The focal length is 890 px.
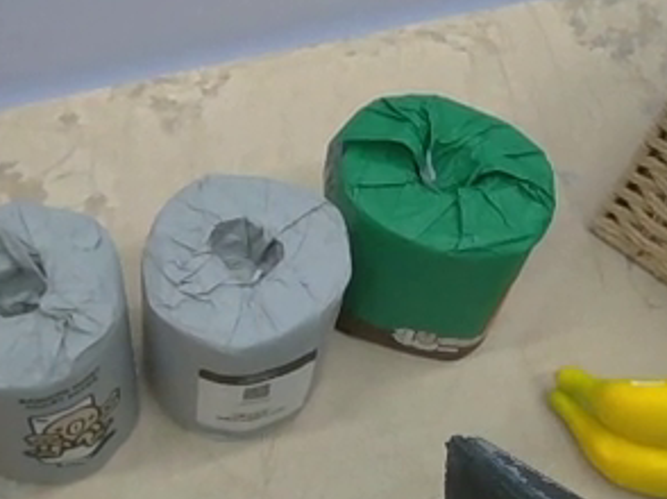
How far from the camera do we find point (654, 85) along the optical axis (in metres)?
0.72

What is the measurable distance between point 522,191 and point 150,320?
20.4 centimetres

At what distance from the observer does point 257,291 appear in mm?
423

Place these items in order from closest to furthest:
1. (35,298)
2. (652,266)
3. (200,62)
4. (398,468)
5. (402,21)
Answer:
(35,298) < (398,468) < (652,266) < (200,62) < (402,21)

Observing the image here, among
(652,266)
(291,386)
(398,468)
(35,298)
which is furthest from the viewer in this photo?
(652,266)

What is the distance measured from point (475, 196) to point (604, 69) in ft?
1.01

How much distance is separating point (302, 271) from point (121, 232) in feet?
0.61

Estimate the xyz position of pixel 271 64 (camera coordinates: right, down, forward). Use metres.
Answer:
(-0.049, -0.140, 0.683)

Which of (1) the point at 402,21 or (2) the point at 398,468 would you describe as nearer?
(2) the point at 398,468

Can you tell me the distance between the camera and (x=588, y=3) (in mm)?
773

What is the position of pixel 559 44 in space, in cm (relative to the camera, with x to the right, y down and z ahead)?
(17.7, -16.2, 73.8)

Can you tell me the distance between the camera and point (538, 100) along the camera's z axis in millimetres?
694

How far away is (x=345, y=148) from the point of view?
0.49 meters

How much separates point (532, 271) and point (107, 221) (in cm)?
28.0

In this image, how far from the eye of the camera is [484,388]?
536 millimetres

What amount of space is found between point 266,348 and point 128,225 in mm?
201

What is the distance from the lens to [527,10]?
75.7 cm

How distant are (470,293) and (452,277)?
1.9 centimetres

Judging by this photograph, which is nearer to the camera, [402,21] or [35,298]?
[35,298]

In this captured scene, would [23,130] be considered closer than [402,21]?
Yes

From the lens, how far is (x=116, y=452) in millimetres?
479

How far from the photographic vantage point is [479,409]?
20.80 inches

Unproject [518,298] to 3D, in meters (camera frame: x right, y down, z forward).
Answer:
(0.117, 0.032, 0.580)
